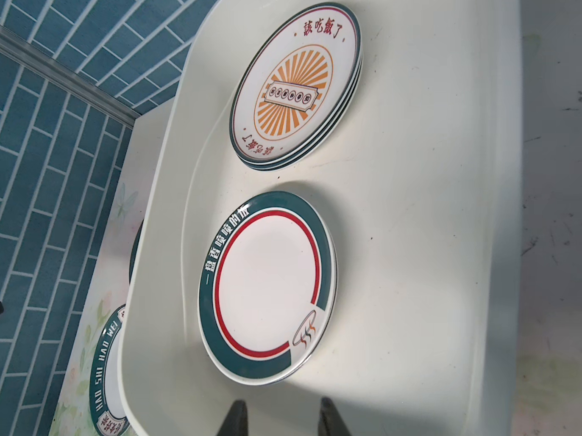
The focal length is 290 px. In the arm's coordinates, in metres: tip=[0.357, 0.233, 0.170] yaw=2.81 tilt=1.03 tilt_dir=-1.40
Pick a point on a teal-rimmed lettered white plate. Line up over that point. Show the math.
Teal-rimmed lettered white plate: pixel (266, 293)
Where the gripper would land: (405, 391)
Offset right in the picture ≈ -0.117 m
Offset up in the picture ≈ 0.080 m
Picture right, in the arm's axes = (cos(yaw), sin(yaw)) = (cos(2.81), sin(2.81)) = (-0.946, 0.326)
Picture up, in the arm's axes = (-sin(yaw), cos(yaw)) = (-0.326, -0.946)
Move = offset right * picture right + offset up * picture up = -0.117 * (-0.946, 0.326) + 0.080 * (-0.326, -0.946) = (0.085, -0.114) m
Target = tip + move = (0.357, 0.233) + (0.085, -0.114) = (0.442, 0.119) m
Length of the move = sqrt(0.085^2 + (-0.114)^2) = 0.142 m
Already lined up (within 0.02 m)? 0.142 >= 0.02, so no
